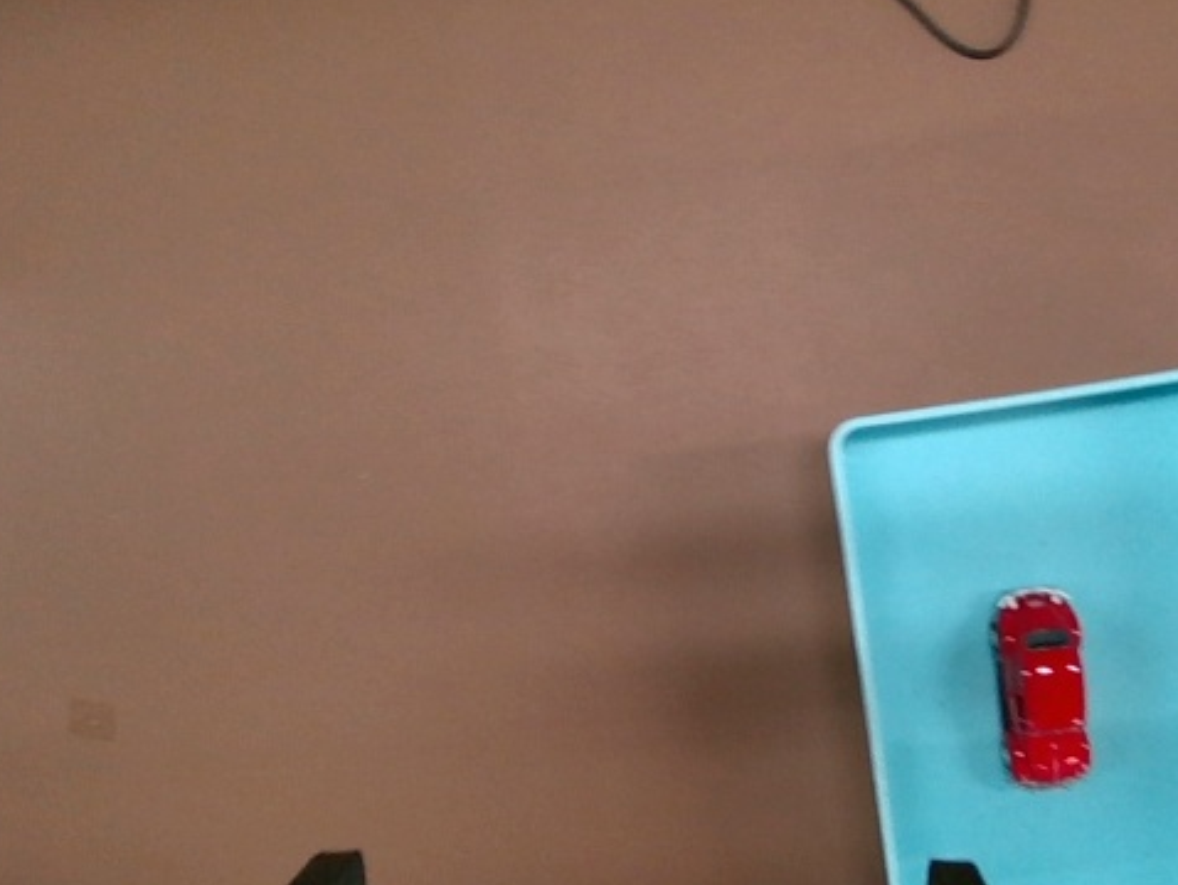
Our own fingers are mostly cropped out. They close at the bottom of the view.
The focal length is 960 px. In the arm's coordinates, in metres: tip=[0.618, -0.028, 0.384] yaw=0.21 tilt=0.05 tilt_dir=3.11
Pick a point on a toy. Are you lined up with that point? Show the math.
Toy: at (1038, 637)
Spot straight below the gripper: (723, 570)
Offset right in the image ≈ 0.170 m
Offset up in the image ≈ -0.034 m
Image right, in the arm's axes = (cos(yaw), sin(yaw)) = (cos(0.21), sin(0.21)) = (0.978, 0.208)
Image up, in the arm's axes = (-sin(yaw), cos(yaw)) = (-0.208, 0.978)
Move = offset right × image right + offset up × image up = 0.170 × (0.978, 0.208) + (-0.034) × (-0.208, 0.978) = (0.173, 0.002) m
Goal = tip + move = (0.618, -0.028) + (0.173, 0.002) = (0.791, -0.026) m
Distance to move = √(0.173² + 0.002²) = 0.173 m
Lined up (within 0.02 m)? 0.173 ≥ 0.02, so no
